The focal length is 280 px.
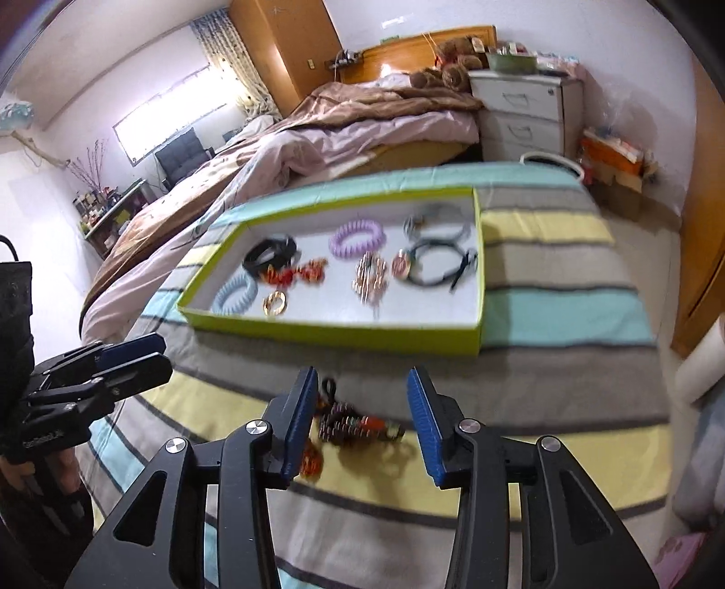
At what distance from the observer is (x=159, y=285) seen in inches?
23.13

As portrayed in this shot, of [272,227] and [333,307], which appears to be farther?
[272,227]

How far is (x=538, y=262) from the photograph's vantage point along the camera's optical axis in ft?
0.60

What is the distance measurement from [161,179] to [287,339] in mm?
2911

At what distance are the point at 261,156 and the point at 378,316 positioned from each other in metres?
0.68

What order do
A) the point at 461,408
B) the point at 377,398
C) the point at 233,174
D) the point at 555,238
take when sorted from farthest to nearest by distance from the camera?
the point at 233,174 > the point at 555,238 > the point at 377,398 > the point at 461,408

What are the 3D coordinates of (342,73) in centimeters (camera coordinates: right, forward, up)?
(-14.5, 171.7, 190.9)

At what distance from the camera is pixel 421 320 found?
7.30 inches

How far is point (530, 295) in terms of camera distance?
168 millimetres

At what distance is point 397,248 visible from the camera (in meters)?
0.24

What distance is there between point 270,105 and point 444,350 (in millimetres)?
2958

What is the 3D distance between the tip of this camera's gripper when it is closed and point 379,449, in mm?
45

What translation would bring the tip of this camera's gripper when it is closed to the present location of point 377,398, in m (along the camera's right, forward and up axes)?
(0.009, 0.030, -0.019)

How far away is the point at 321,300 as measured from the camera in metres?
0.23

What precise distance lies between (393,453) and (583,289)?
170 millimetres

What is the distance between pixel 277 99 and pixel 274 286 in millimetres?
2786

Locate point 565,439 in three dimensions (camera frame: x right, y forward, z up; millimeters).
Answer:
(108, 103, -71)

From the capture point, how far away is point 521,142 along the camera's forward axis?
0.84 m

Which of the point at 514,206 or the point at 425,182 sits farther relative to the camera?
the point at 425,182

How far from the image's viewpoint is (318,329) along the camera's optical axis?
175 millimetres

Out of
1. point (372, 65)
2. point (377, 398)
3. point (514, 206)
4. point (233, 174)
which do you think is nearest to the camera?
point (377, 398)

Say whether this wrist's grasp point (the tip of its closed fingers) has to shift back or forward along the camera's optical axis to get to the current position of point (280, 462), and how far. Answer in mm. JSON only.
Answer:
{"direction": "back", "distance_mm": 63}

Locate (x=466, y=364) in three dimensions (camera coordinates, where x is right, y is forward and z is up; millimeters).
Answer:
(63, 153, -36)

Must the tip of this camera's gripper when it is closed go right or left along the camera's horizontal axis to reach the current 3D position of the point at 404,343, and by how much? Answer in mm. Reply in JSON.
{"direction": "right", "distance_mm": 25}

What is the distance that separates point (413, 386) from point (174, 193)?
191.1cm

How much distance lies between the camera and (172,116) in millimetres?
1831

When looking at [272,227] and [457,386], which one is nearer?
[457,386]
